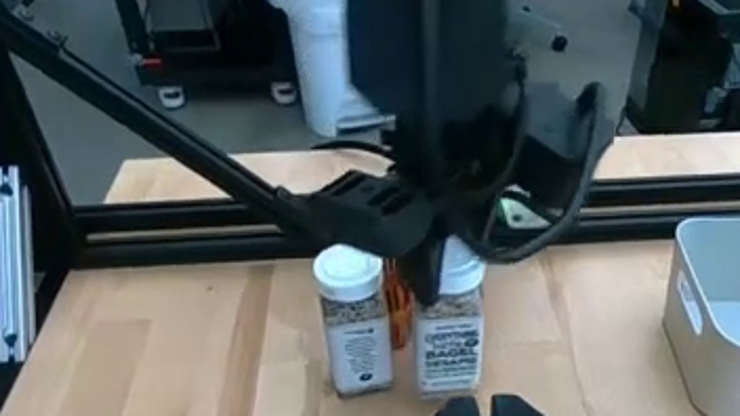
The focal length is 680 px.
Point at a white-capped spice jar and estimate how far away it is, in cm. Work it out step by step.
Pixel: (350, 269)
Opposite edges: (324, 322), (387, 314)
Apparent size = √((387 - 324)² + (322 - 314)²) = 64 px
Real size ≈ 4.1 cm
Distance from the camera = focal length × real size / apparent size = 680 × 4.1 / 64 = 43.6 cm
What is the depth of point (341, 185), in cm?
32.6
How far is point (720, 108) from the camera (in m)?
2.130
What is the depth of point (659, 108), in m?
2.363
